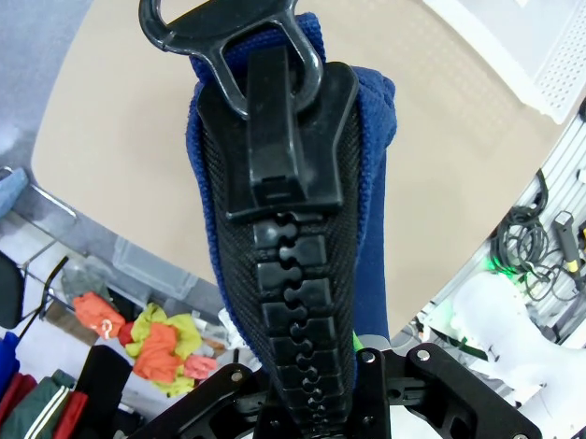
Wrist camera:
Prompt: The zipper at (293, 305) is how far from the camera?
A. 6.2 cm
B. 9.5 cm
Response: A

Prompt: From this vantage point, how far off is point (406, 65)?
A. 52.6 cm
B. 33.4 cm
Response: B

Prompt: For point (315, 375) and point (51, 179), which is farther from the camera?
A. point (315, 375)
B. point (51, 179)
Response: B

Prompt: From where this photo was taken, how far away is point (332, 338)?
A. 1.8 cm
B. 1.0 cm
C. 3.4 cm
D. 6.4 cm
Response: D

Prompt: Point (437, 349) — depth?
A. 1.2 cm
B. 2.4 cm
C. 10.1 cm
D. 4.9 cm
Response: C

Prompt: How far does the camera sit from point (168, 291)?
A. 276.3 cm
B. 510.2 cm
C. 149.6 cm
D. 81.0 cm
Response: C

